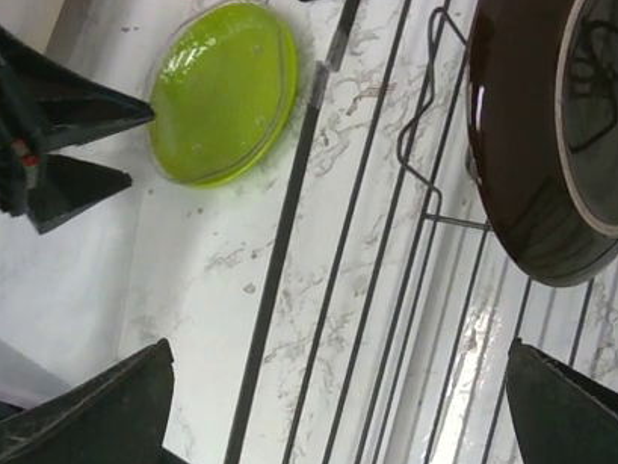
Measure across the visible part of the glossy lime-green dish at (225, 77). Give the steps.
True span ≈ 15.0 cm
Edge pixels: (174, 180), (269, 10)
Apparent span = sqrt((269 - 174)^2 + (180 - 10)^2) = 195 px
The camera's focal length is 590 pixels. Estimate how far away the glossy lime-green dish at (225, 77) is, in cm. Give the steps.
Distance = focal length * true span / apparent span = 590 * 15.0 / 195 = 45.4 cm
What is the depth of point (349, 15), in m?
0.286
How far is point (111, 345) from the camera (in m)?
0.501
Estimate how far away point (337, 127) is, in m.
0.417
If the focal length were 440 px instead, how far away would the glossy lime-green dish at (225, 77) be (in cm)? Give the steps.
Distance = focal length * true span / apparent span = 440 * 15.0 / 195 = 33.8 cm
